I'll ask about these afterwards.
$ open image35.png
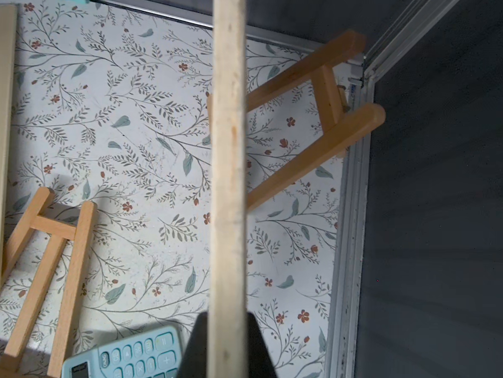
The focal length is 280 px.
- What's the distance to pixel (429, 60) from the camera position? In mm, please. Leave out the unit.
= 418
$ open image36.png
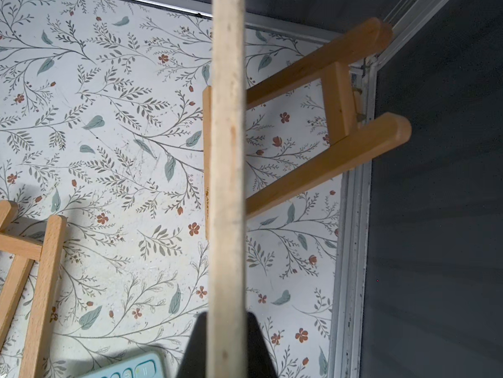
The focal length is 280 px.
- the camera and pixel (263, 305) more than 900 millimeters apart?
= no
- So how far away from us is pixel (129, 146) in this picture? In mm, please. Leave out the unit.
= 400
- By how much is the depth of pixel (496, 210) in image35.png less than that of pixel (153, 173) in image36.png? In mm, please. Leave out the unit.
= 104
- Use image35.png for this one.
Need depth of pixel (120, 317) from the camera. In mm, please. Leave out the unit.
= 403
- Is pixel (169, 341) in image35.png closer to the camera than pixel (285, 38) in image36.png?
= yes
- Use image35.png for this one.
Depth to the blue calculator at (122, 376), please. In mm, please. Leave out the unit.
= 368
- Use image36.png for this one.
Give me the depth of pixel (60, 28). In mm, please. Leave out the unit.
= 409
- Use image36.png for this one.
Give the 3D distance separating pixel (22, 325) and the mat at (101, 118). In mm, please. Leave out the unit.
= 275
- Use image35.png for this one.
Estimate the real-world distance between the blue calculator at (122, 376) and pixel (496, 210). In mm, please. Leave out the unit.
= 461
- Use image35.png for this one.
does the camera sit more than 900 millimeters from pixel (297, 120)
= no
